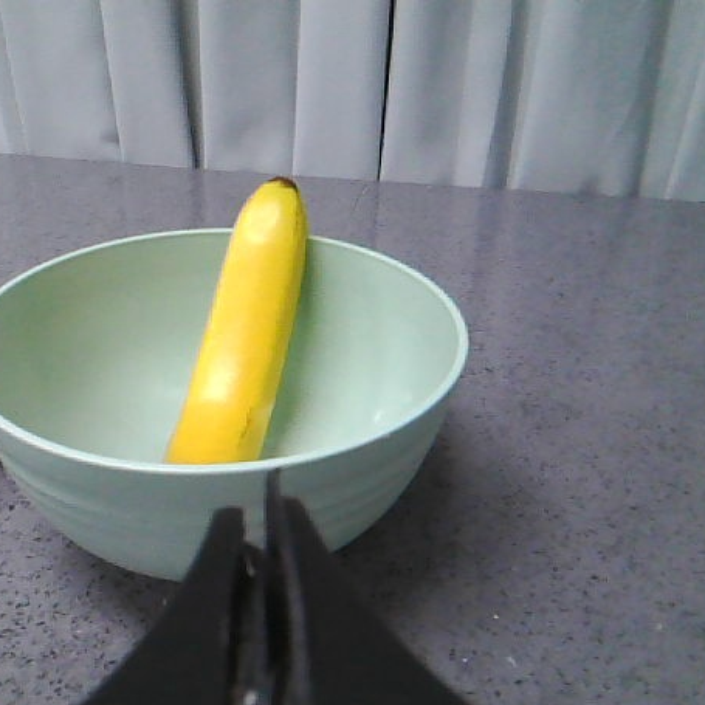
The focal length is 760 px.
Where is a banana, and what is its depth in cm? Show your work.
Position in the image: (225, 417)
Edges: (209, 315), (289, 338)
Size in pixels = √((289 - 209)² + (338 - 315)²) = 83 px
Physical size ≈ 3.8 cm
Depth = focal length · physical size / size in pixels = 760 · 3.8 / 83 = 34.8 cm
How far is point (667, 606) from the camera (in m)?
0.303
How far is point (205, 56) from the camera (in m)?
0.773
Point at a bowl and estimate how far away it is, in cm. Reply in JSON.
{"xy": [76, 357], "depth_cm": 37.0}
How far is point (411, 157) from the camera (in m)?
0.774
